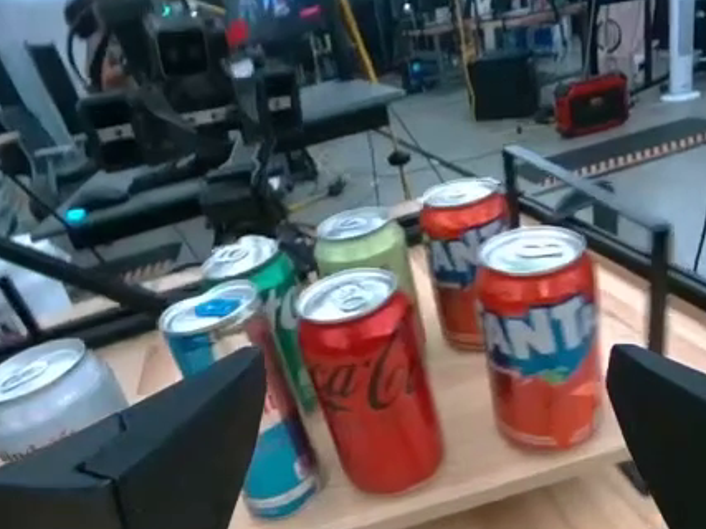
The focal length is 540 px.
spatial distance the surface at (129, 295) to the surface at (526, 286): 0.546 m
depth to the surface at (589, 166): 3.051 m
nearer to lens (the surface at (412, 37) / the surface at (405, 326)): the surface at (405, 326)
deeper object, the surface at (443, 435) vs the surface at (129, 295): the surface at (129, 295)
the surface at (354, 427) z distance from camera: 0.285 m
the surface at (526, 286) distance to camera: 0.261 m
